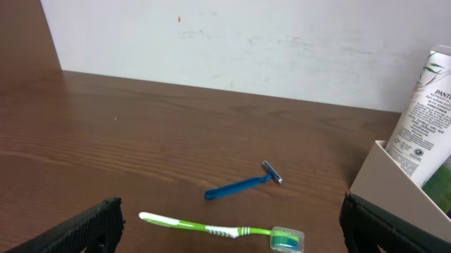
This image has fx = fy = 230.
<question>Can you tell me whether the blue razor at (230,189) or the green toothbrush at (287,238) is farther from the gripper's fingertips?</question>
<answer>blue razor</answer>
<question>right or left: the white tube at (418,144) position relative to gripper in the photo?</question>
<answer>right</answer>
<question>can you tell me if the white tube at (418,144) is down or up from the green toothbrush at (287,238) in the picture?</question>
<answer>up</answer>
